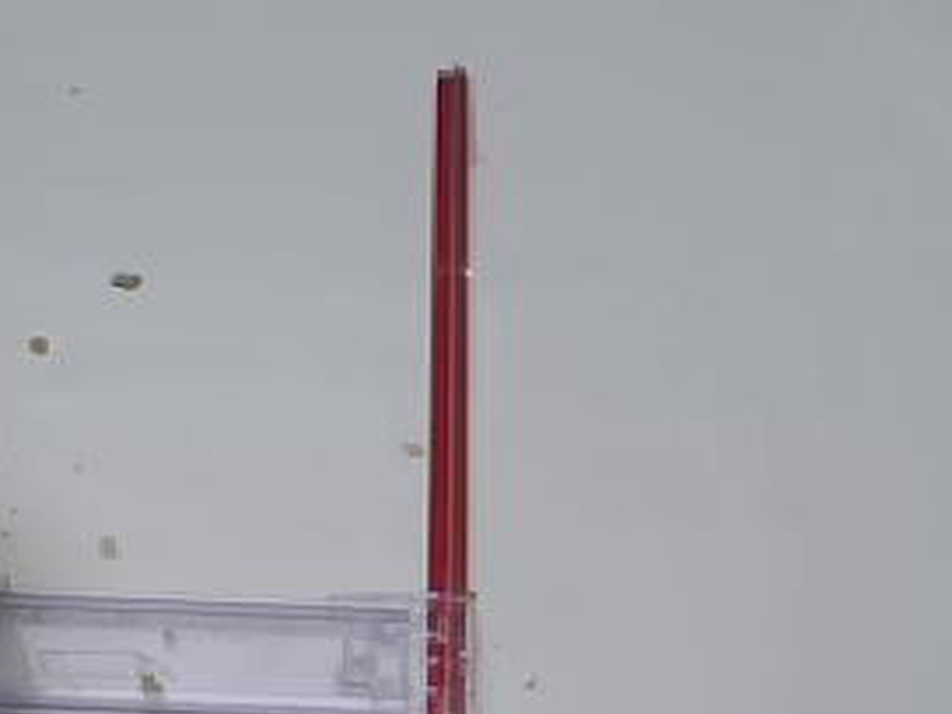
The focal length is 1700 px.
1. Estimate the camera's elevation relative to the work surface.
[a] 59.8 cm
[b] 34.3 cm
b
